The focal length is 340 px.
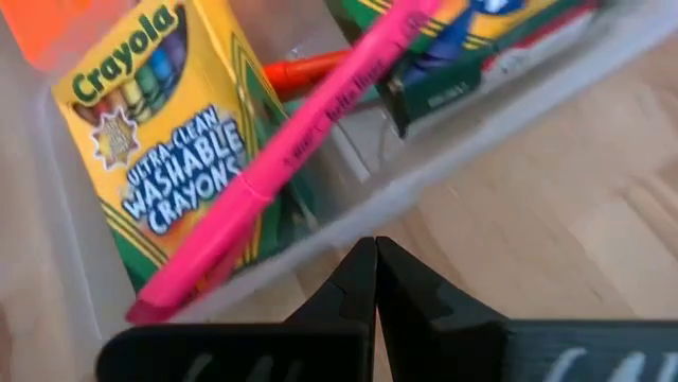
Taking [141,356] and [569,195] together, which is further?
[569,195]

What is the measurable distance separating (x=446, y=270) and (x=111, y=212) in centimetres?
11.9

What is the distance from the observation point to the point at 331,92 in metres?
0.092

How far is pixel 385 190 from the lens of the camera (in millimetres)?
126

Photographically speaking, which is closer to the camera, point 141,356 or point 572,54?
point 141,356

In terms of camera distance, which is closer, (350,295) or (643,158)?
(350,295)

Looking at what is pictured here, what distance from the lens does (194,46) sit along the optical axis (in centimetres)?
11.2

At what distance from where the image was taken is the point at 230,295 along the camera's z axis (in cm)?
14.0

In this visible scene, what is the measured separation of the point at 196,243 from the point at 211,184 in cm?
2.2

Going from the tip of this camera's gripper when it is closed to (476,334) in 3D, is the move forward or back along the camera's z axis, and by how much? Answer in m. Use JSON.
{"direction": "back", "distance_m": 0.068}

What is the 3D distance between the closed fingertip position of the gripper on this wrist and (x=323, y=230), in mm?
29

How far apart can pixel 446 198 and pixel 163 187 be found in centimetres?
9.7

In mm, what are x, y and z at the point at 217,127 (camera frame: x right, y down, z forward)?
(-42, -20, 111)

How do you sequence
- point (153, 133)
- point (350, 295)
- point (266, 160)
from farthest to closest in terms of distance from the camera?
point (153, 133)
point (266, 160)
point (350, 295)

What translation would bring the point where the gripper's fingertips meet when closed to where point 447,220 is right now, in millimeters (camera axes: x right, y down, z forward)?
(25, -8, 10)

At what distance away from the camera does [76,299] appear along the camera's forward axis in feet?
0.554

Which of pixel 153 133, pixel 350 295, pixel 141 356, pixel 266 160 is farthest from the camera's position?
pixel 153 133

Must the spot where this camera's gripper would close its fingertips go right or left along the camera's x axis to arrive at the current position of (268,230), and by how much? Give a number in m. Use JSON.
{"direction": "left", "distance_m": 0.035}

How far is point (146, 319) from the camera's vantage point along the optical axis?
3.90 inches

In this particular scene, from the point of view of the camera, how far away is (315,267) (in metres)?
0.130

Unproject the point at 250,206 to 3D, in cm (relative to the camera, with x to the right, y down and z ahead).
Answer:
(-2.6, 0.4, 9.5)

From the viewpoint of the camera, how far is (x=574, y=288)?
10.4 centimetres

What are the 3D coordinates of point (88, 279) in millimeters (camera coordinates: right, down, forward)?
(-128, 44, 168)

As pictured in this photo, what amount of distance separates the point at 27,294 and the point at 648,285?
0.894ft

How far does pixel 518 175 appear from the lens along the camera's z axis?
114 mm

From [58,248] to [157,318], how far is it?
12.5cm
